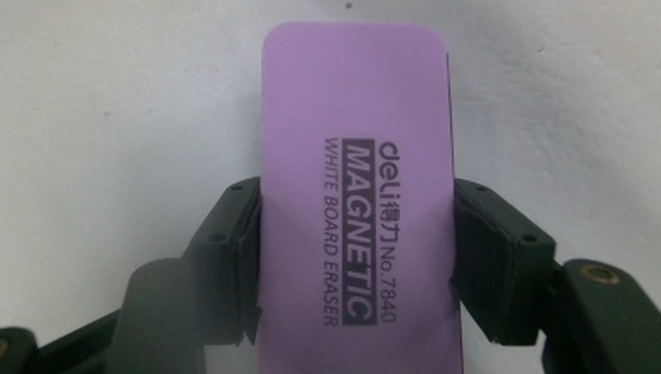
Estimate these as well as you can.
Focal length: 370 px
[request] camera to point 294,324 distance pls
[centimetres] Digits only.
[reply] 8.5
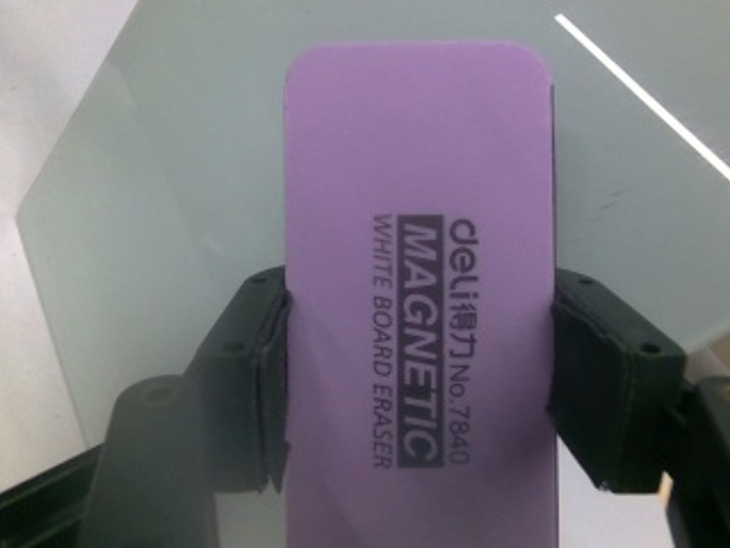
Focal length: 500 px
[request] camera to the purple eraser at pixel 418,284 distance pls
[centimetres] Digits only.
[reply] 8.7
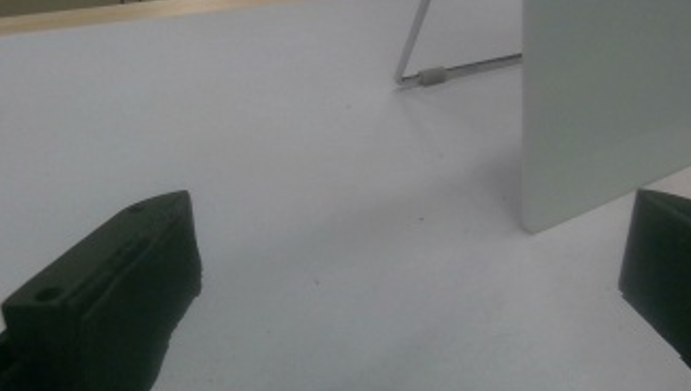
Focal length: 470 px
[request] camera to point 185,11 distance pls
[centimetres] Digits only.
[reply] 47.8
